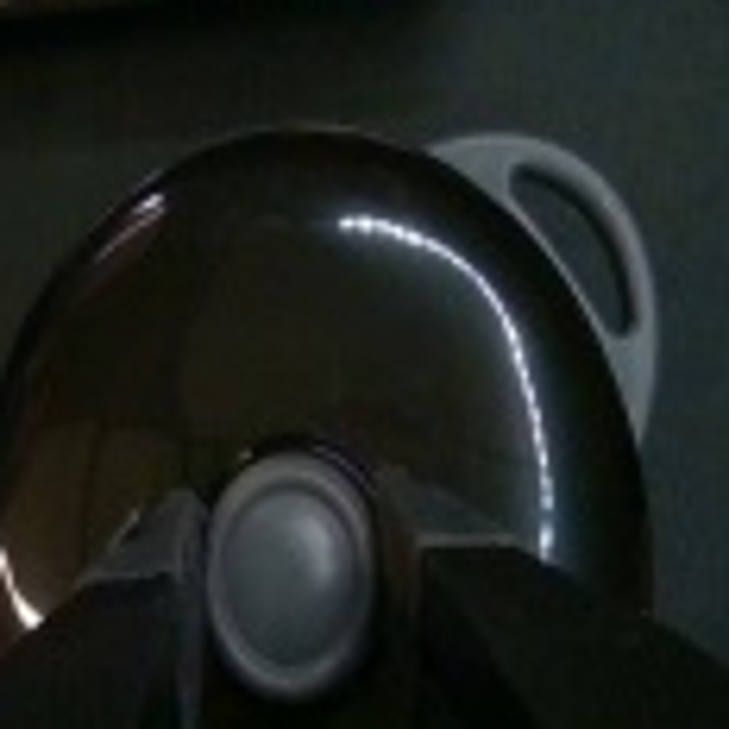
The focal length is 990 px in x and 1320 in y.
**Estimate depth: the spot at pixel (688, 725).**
About 3.3 in.

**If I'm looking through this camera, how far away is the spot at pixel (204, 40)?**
9.6 in from the camera.

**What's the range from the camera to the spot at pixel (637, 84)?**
Depth: 9.5 in.

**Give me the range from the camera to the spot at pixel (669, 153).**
Approximately 9.5 in.

